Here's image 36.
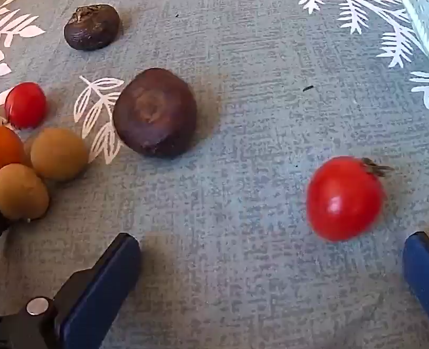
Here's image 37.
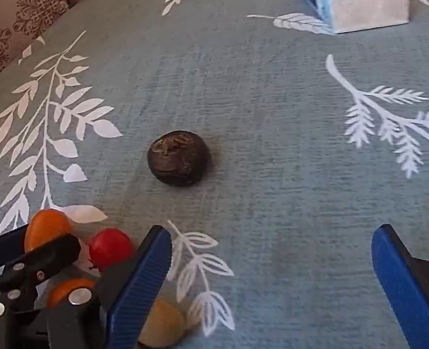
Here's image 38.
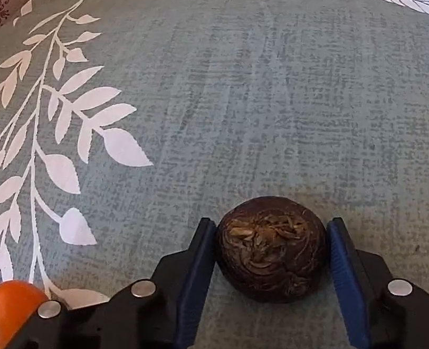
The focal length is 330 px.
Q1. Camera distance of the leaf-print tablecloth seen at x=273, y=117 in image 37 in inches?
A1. 9.3

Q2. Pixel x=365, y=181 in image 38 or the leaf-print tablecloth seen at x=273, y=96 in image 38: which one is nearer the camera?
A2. pixel x=365, y=181 in image 38

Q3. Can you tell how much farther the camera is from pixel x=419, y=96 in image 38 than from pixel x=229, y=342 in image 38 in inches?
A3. 1.1

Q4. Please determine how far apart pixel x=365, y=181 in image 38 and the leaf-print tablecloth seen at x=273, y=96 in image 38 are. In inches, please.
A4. 2.6

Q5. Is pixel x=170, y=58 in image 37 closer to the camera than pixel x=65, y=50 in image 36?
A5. nope

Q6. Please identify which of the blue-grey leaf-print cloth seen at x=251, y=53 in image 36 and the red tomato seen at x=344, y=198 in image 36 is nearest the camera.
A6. red tomato

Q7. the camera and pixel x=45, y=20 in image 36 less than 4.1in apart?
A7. nope

